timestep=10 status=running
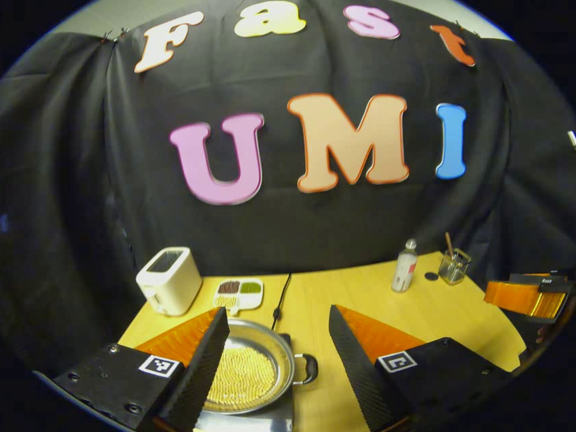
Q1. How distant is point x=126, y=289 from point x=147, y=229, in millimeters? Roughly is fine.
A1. About 321 mm.

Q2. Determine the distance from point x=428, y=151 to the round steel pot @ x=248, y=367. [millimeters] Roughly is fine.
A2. About 800 mm.

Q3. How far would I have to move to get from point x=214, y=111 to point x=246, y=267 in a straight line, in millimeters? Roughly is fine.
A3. About 577 mm.

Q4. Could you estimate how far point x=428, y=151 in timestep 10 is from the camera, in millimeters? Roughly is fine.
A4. About 549 mm.

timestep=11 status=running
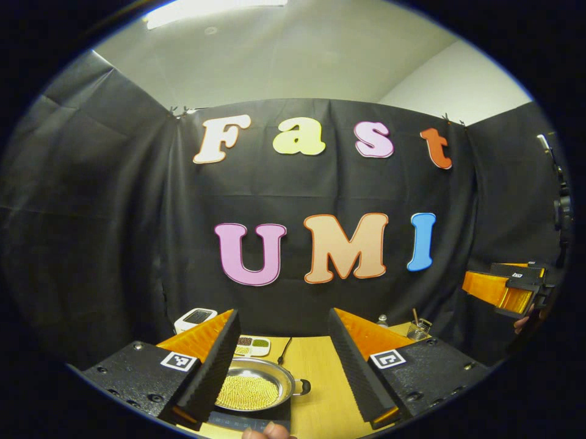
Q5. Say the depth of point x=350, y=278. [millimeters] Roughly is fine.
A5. About 722 mm.

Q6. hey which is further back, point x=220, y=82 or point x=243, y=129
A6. Point x=220, y=82.

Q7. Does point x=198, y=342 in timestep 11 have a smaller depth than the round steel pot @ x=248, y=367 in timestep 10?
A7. Yes.

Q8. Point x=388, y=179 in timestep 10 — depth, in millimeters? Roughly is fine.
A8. About 589 mm.

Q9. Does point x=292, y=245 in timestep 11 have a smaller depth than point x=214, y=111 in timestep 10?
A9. No.

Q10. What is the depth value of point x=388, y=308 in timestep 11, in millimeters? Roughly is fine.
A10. About 719 mm.

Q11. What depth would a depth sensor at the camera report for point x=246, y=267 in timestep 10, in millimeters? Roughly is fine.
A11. About 721 mm.

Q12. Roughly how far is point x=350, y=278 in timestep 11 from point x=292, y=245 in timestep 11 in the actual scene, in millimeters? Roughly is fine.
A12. About 278 mm.

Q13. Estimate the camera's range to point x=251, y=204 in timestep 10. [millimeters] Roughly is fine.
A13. About 623 mm.

